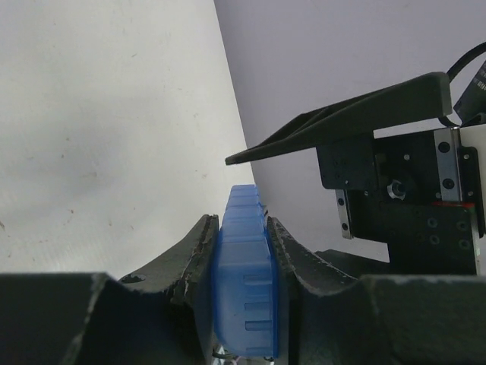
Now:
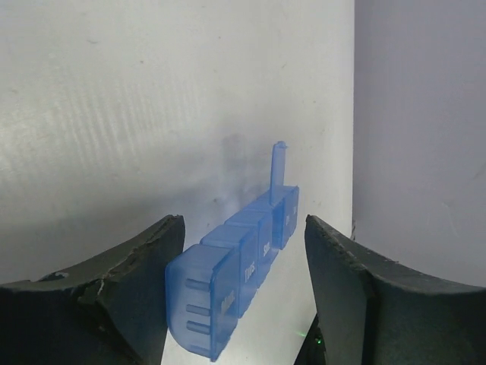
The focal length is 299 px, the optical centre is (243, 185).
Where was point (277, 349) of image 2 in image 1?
hidden
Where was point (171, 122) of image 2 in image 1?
[11, 73]
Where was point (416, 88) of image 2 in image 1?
[282, 82]
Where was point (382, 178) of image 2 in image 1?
[276, 161]
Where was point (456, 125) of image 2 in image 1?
[318, 107]
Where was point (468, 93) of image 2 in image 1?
[319, 81]
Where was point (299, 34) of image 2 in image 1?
[148, 35]
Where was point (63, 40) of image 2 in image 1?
out of view
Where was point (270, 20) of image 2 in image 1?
[110, 21]
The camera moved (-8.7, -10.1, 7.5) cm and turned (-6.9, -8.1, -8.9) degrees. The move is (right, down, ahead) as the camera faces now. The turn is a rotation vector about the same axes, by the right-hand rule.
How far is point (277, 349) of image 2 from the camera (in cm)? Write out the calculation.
Same point in image 1: hidden, so can't triangulate
Depth ≈ 31.5 cm
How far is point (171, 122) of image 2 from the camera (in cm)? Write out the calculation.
Same point in image 1: (11, 73)
Lens distortion: small
Without the rotation = (11, 73) rotated by (6.9, 8.1, 8.9) degrees = (83, 11)
Disparity in y = 11 - 122 = -111 px
Pixels from centre = 11 - 185 = -174 px
Depth = (focal length × move down - pixels from centre × move ahead) / disparity = (299 × (-10.1) - (-174) × 7.5) / (-111) = (-3019.9 - (-1305)) / (-111) = -1714.9 / (-111) = 15.4 cm
